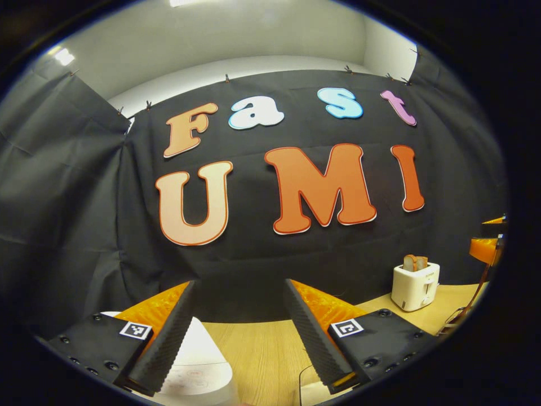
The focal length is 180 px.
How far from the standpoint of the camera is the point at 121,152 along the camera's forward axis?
78.4 centimetres

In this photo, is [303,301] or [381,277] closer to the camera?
[303,301]

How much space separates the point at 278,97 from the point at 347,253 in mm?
810

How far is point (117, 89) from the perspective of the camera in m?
0.926

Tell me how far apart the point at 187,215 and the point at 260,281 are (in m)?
0.377

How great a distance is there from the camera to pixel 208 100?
0.815 metres

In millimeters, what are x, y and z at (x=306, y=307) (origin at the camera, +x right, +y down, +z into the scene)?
(28, 78, 102)

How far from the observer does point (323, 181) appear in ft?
1.858

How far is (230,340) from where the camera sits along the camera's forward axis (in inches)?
16.90

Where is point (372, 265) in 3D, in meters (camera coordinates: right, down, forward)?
(0.409, 0.267, 0.586)

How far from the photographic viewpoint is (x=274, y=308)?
1.822 ft

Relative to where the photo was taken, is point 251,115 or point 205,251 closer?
point 205,251

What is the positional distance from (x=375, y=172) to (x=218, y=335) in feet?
2.899

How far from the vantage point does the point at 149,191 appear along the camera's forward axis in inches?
27.08

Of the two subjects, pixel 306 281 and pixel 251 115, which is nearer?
pixel 306 281

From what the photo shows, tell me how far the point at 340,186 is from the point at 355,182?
64mm

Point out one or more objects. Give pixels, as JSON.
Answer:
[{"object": "white toaster", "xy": [415, 285]}, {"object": "white rice cooker", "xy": [198, 366]}]

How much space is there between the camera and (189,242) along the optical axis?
56.5 cm
